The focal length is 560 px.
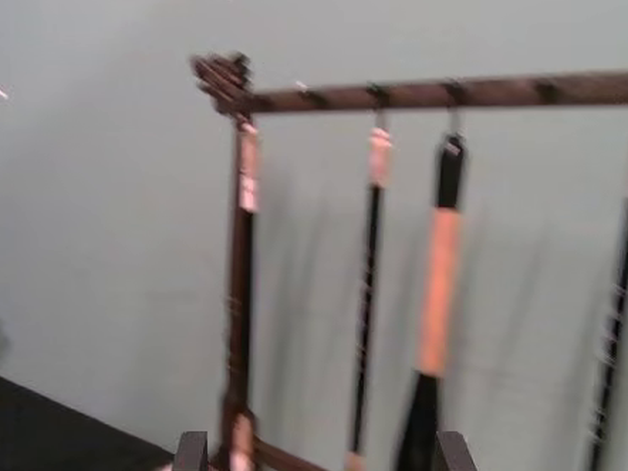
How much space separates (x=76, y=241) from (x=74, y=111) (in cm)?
14.5

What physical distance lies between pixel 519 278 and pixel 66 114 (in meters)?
0.505

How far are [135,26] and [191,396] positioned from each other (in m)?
0.373

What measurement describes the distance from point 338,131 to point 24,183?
0.430 m

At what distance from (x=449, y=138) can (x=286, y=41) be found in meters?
0.239

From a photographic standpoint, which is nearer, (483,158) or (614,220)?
(614,220)

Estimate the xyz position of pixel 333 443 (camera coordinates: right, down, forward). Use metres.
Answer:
(0.016, 0.179, 0.470)

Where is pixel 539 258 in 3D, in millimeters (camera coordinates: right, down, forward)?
(151, 16, 379)

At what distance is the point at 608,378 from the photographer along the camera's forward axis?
0.236 metres

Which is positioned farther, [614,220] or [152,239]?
[152,239]

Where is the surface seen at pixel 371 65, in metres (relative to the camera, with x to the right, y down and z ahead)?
(0.043, -0.128, 0.435)

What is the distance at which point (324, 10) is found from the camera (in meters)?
0.451

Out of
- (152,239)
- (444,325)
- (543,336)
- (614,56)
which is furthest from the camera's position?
(152,239)

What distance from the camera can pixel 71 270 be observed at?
0.638 meters

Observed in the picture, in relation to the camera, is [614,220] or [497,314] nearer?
[614,220]

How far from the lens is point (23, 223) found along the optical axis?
67.8 centimetres

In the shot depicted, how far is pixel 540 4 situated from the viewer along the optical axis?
1.220 feet

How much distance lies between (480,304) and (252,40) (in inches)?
11.43

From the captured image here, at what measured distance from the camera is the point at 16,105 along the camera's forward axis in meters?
0.666

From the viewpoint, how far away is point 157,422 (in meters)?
0.581

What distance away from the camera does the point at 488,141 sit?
1.289 feet

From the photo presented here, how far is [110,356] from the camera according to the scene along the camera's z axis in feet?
2.020

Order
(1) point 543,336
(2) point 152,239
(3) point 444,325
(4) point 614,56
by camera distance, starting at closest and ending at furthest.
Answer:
(3) point 444,325, (4) point 614,56, (1) point 543,336, (2) point 152,239
